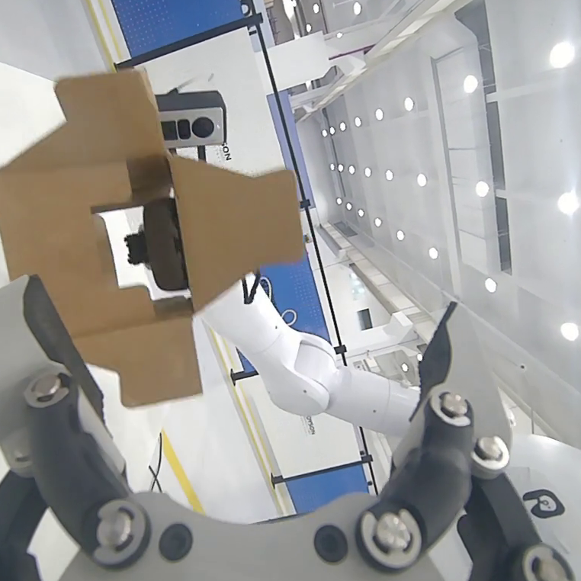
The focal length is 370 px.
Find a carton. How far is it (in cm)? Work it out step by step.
Position in the image: (107, 158)
Endpoints: (24, 151), (216, 295)
Size in the image = sqrt((216 - 24)^2 + (295 - 151)^2) = 240 px
Physical size: about 10.1 cm
Depth = focal length * physical size / size in the image = 370 * 10.1 / 240 = 15.6 cm
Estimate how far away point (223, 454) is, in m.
2.635
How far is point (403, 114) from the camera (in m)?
5.699
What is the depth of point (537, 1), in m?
3.284
